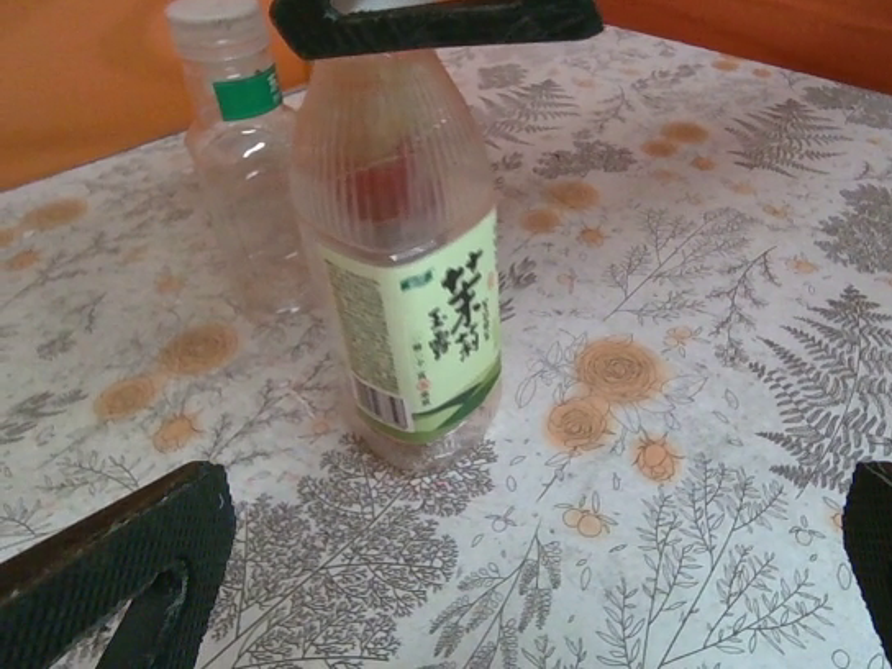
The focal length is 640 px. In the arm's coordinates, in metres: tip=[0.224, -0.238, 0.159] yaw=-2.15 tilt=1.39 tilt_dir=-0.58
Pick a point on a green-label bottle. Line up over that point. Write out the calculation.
Green-label bottle: pixel (412, 294)
Spot straight below the gripper: below the picture
Offset right in the picture: about -0.040 m
Offset up in the picture: about 0.110 m
Picture right, in the arm's axes = (cos(yaw), sin(yaw)) = (cos(-2.15), sin(-2.15)) = (-0.547, -0.837)
Picture up, in the arm's axes = (-sin(yaw), cos(yaw)) = (0.837, -0.547)
Move = offset right * picture right + offset up * picture up = -0.040 * (-0.547, -0.837) + 0.110 * (0.837, -0.547) = (0.114, -0.027) m
Goal = tip + move = (0.224, -0.238) + (0.114, -0.027) = (0.338, -0.265) m
Length of the move = sqrt(0.114^2 + (-0.027)^2) = 0.117 m
Lined up already (within 0.02 m)? 0.117 >= 0.02, so no
